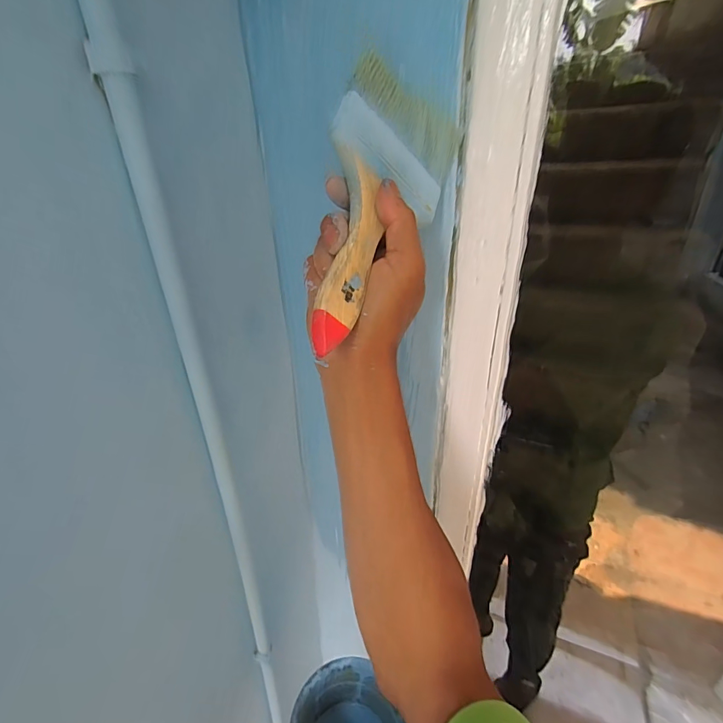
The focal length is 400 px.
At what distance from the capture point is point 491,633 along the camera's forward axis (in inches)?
57.50

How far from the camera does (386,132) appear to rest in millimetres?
280

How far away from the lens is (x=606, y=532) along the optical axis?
6.099 ft

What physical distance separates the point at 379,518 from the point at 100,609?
0.903 ft

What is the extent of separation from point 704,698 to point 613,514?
0.743 m

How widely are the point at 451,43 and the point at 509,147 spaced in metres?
0.077

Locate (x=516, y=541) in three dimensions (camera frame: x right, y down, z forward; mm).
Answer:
(517, 611, 1367)

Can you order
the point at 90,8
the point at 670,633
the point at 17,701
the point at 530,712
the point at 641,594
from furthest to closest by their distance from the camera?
the point at 641,594 → the point at 670,633 → the point at 530,712 → the point at 17,701 → the point at 90,8

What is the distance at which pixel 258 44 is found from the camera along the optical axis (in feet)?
1.060

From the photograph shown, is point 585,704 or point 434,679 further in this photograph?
point 585,704

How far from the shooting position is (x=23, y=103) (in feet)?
0.705

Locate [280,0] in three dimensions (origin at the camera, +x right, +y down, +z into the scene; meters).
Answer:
(-0.061, -0.264, 0.310)

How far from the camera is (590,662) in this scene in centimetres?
131.9

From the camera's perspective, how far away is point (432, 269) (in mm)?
352

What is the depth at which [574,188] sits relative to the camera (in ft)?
7.362

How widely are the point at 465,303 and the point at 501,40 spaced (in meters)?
0.173

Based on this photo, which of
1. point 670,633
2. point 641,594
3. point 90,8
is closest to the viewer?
point 90,8

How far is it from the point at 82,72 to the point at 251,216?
0.152 m

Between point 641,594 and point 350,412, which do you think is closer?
point 350,412

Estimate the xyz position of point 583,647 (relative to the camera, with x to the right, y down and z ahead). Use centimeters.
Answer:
(72.8, 94.8, 134.0)

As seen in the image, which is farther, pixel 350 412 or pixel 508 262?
pixel 508 262

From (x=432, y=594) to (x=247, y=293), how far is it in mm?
290

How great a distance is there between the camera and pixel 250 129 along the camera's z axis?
1.122 feet
